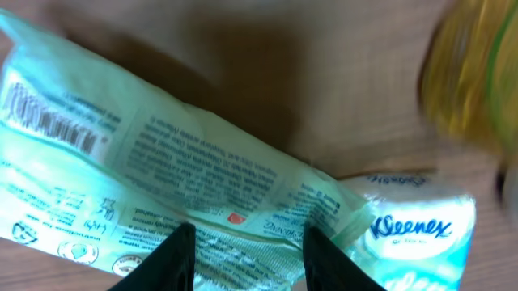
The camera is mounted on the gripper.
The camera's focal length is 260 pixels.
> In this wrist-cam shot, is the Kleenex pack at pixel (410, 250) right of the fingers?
Yep.
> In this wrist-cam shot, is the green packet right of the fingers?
Nope.
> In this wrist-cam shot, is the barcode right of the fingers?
Nope.
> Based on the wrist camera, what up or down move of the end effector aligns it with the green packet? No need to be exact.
Go 0.03 m up.
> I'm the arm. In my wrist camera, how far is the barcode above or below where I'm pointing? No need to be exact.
A correction of 0.05 m up.
